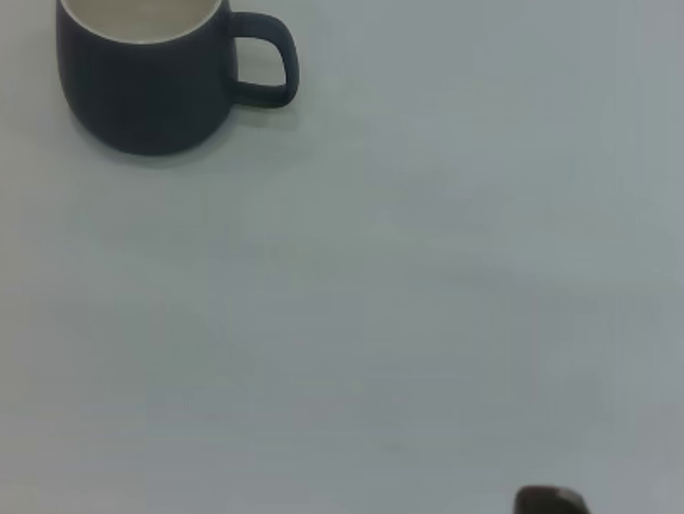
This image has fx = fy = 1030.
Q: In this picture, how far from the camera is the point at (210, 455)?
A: 47.8 cm
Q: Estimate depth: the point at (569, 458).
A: 49.3 cm
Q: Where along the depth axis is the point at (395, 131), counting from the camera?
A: 58.5 cm
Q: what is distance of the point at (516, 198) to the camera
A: 56.9 cm
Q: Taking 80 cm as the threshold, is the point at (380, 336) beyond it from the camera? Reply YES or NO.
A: NO
